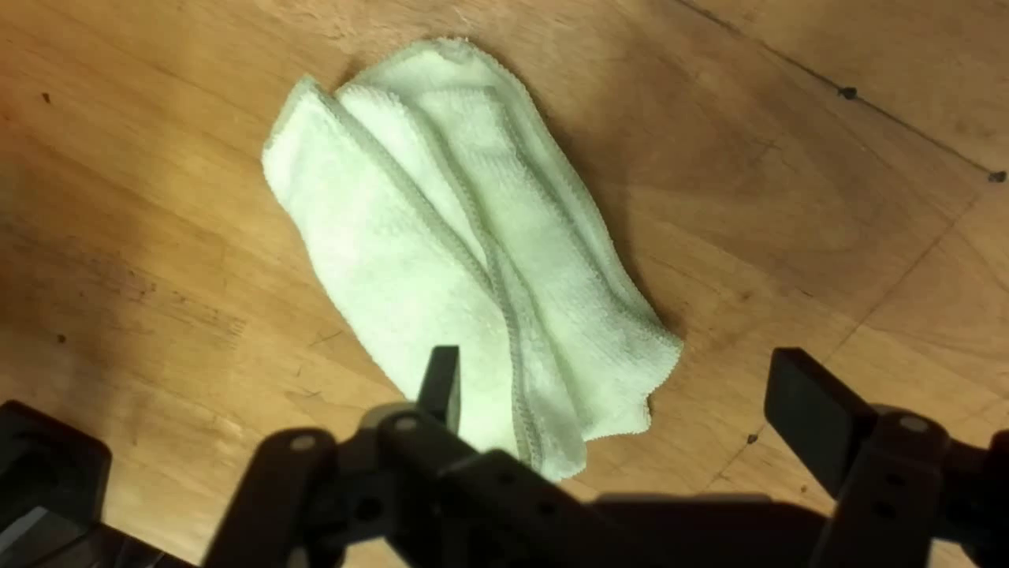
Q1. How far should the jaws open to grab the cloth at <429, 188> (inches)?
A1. Something like 4.7 inches.

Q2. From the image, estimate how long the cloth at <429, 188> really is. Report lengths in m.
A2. It's about 0.181 meters long.

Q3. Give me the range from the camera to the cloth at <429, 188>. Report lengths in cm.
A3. It's roughly 22.6 centimeters from the lens.

